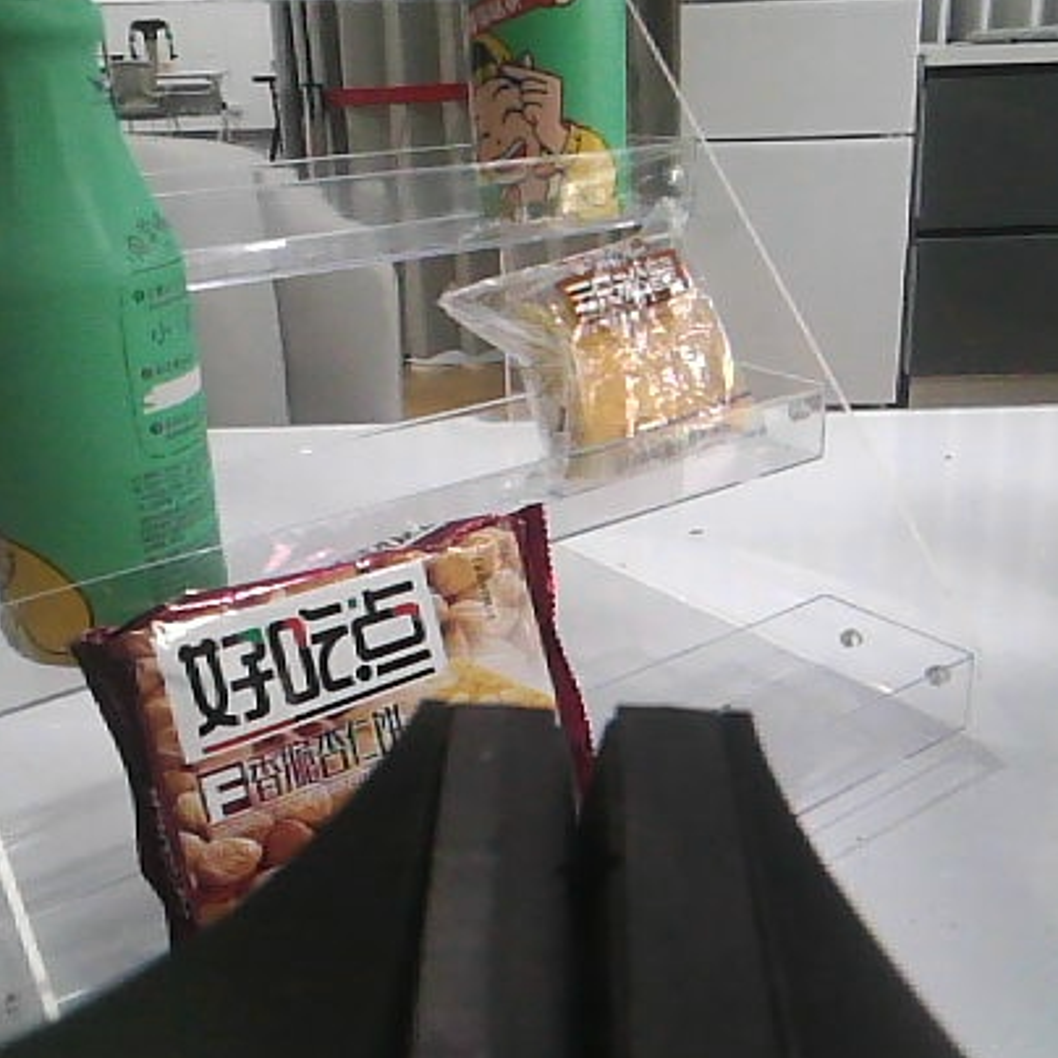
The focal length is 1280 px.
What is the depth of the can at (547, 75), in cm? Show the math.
True size ≈ 6.1 cm
Edge pixels: (471, 78), (623, 73)
Apparent size = √((623 − 471)² + (78 − 73)²) = 152 px
Distance from the camera = focal length × true size / apparent size = 1280 × 6.1 / 152 = 51.4 cm
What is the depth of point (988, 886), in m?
0.423
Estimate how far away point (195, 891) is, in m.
0.336
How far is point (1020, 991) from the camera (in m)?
0.377
